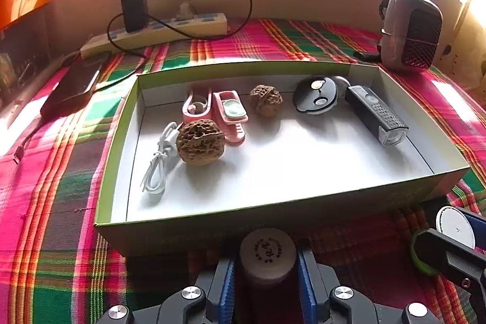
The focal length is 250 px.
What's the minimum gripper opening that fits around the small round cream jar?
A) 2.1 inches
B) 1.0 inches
B)
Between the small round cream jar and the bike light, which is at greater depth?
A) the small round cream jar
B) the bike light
B)
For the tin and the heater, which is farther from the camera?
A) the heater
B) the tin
A)
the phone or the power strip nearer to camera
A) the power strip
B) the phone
B)
